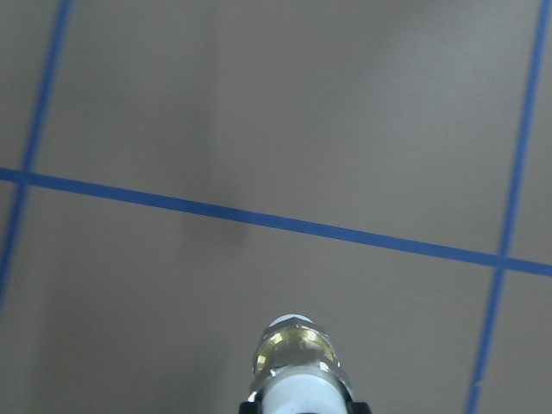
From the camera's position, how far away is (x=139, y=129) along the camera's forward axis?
12.86 inches

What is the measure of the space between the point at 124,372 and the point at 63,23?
288 mm

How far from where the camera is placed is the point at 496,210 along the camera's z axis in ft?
1.121

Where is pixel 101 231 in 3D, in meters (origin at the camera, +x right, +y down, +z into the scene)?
(-0.141, 0.018, 0.325)

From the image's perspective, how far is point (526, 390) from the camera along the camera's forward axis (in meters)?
0.341

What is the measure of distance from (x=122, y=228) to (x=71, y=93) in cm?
11.7

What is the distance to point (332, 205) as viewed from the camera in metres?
0.335

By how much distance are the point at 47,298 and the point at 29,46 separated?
20.5cm

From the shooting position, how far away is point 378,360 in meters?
0.336

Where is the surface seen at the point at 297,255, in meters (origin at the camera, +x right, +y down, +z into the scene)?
(0.018, 0.039, 0.333)

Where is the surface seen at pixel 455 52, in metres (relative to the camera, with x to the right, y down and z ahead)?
(0.153, -0.134, 0.341)

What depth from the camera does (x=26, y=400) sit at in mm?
321

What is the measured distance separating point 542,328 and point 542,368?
0.115 feet

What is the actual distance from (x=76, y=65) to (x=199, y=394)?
0.286 metres

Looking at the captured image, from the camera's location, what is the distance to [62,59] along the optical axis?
0.324 metres

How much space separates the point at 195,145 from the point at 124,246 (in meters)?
0.100

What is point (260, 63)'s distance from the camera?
332 mm

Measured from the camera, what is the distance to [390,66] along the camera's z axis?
338 millimetres
